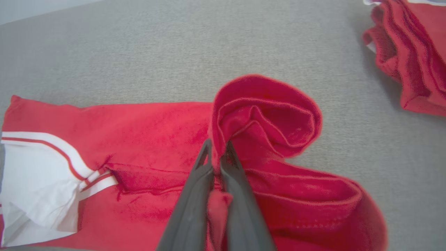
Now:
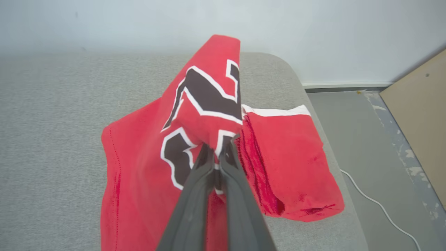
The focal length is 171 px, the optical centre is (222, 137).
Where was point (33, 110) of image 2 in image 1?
[148, 17]
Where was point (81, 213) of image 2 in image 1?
[194, 93]
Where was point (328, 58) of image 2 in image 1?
out of view
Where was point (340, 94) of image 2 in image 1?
out of view
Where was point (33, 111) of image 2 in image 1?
[148, 17]
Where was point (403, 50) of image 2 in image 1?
out of view
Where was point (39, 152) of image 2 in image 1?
[155, 45]
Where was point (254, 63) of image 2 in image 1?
out of view
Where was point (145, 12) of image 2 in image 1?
out of view
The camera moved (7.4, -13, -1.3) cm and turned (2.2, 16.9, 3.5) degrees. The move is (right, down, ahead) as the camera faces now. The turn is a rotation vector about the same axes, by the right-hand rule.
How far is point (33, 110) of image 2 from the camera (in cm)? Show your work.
In image 1: (148, 17)
Lens distortion: too large to triangulate
Estimated depth: about 23.5 cm
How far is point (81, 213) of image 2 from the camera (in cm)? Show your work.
In image 1: (194, 93)
Lens distortion: too large to triangulate
Estimated depth: about 19.5 cm
